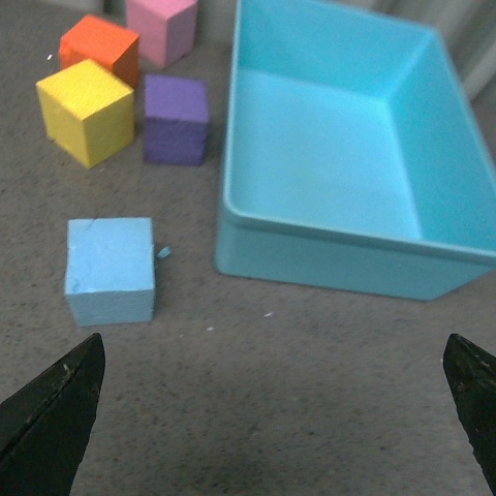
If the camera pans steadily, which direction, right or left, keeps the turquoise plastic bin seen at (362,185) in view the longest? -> right
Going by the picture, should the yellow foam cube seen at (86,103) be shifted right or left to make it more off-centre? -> left
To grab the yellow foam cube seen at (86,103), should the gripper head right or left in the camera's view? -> left
